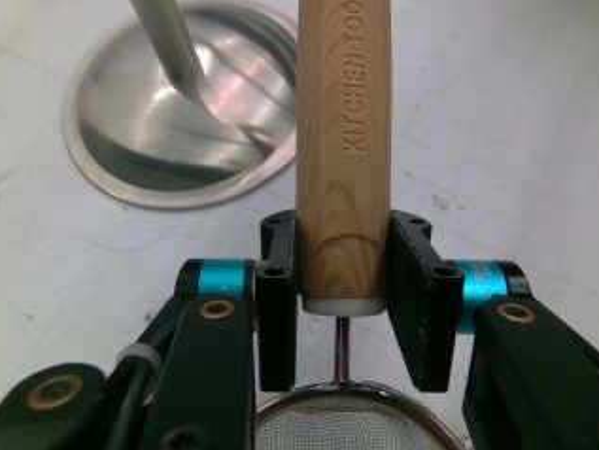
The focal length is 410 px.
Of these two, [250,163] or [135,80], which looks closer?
[250,163]

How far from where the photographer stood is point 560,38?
9.36 inches

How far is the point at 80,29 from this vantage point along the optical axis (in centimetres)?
25.9

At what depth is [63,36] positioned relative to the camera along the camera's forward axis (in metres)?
0.257

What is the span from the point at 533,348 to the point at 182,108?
206 millimetres

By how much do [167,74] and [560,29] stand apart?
23.0cm

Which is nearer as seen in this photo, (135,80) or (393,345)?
(393,345)

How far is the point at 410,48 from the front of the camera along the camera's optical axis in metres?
0.239

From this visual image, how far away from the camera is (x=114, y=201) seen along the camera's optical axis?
0.677 feet

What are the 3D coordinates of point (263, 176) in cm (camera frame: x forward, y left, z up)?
(20.5, 1.8, 2.4)

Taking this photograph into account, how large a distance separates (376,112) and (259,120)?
0.460 ft

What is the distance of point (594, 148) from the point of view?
0.675 feet

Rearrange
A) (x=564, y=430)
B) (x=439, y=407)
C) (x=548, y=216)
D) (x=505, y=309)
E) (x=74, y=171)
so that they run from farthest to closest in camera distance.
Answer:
(x=74, y=171), (x=548, y=216), (x=439, y=407), (x=505, y=309), (x=564, y=430)

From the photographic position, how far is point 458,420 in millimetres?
158

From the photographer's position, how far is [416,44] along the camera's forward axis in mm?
240

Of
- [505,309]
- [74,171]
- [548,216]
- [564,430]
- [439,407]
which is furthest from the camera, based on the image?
[74,171]

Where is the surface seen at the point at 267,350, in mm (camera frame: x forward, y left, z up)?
(75, 6, -23)

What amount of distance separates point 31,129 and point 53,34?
0.074m

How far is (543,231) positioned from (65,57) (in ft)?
0.935

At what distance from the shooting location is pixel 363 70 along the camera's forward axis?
0.087 meters

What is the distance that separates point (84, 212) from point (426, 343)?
7.35 inches

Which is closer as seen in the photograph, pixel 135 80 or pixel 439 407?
pixel 439 407

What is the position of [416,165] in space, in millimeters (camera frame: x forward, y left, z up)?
(207, -59, 30)
